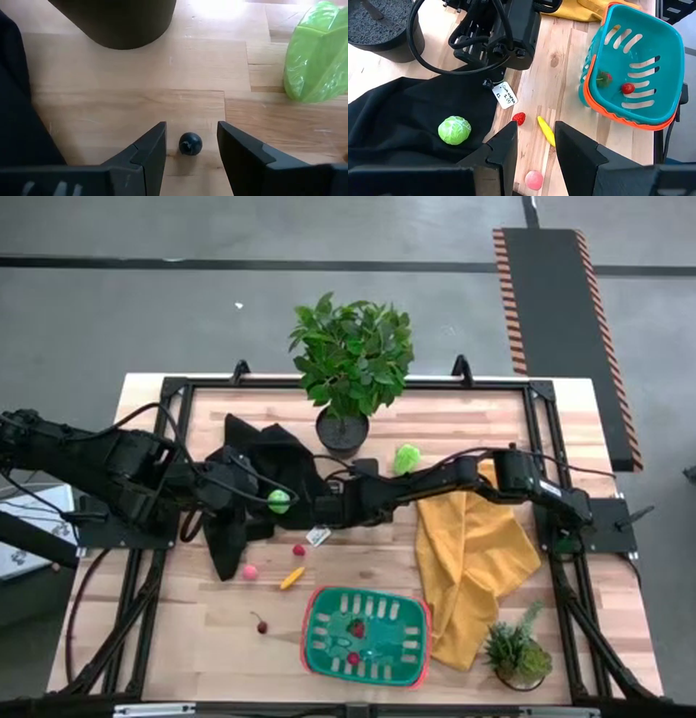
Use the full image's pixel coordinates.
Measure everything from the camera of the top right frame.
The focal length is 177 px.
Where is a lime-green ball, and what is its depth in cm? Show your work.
Pixel: (454, 130)
Edges: (444, 120), (464, 140)
Size in pixels = sqrt((464 - 444)^2 + (140 - 120)^2) = 28 px
True size: about 4.9 cm
Depth = focal length * true size / size in pixels = 177 * 4.9 / 28 = 31.0 cm
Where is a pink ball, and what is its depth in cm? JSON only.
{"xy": [534, 179], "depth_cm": 31.5}
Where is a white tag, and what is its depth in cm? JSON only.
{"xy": [506, 93], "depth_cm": 36.1}
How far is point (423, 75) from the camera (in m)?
0.350
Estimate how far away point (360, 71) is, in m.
0.334
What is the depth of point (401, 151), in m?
0.279
